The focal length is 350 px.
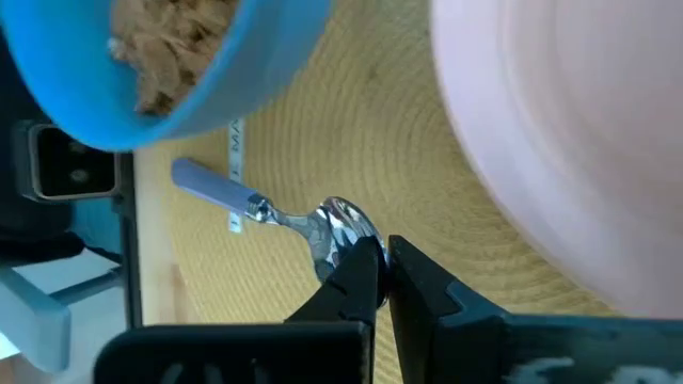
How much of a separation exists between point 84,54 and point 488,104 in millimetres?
174

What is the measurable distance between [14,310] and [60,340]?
134 millimetres

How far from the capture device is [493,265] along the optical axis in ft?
0.44

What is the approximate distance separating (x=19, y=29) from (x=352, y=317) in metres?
0.18

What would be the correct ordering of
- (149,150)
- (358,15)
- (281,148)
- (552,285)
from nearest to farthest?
(552,285) < (358,15) < (281,148) < (149,150)

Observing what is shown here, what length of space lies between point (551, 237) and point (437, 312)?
0.191 feet

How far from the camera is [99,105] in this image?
0.15 meters

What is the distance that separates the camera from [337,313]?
0.06 metres

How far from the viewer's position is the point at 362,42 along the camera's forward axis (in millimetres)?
147

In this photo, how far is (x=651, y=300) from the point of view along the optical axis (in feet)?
0.30

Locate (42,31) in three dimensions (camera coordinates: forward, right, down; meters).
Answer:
(0.146, -0.130, -0.068)

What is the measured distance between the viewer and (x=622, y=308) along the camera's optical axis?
3.64 inches

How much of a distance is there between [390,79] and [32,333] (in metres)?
0.62

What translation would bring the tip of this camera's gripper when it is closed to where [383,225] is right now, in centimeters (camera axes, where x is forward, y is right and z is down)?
(4.4, 0.5, -0.4)

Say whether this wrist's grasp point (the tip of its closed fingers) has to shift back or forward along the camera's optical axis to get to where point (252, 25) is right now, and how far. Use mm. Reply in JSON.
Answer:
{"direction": "back", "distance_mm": 24}

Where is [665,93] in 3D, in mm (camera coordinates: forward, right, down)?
(98, 91, -28)

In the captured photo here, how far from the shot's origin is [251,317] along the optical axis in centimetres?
19.8

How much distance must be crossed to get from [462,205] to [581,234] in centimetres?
4.2

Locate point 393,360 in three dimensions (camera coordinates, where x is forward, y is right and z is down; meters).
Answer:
(0.159, 0.021, 0.077)

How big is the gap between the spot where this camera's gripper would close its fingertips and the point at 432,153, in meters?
0.05

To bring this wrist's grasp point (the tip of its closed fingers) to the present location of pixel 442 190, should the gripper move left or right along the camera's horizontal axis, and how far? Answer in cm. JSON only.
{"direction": "right", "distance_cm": 2.7}

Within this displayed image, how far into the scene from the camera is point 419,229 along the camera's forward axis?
0.477 feet

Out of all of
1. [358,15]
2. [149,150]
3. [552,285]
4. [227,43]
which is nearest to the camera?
[227,43]

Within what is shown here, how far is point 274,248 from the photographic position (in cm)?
18.4

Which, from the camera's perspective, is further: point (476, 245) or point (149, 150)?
point (149, 150)

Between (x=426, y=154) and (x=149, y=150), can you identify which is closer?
(x=426, y=154)
